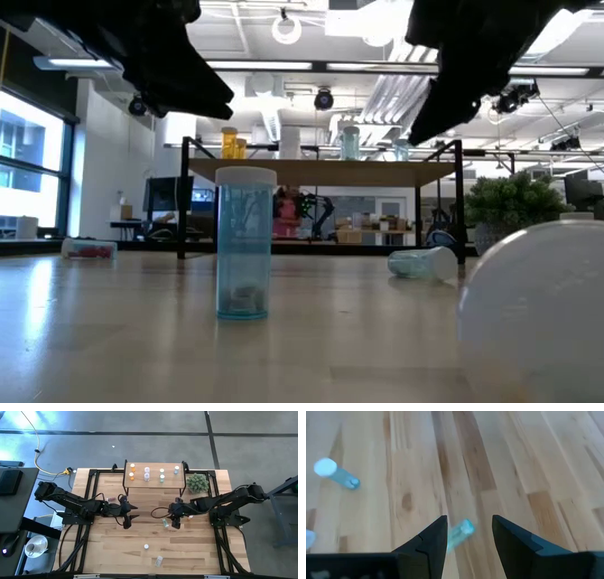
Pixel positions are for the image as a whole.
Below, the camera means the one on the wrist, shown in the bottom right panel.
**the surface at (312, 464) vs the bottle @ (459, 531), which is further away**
the surface at (312, 464)

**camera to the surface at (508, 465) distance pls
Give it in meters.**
approximately 0.268 meters

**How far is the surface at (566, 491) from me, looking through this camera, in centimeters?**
approximately 24.8 centimeters

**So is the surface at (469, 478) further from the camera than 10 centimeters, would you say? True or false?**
true

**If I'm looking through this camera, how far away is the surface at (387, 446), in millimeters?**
approximately 292 millimeters

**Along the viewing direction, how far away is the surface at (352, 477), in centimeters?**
approximately 25.7 centimeters

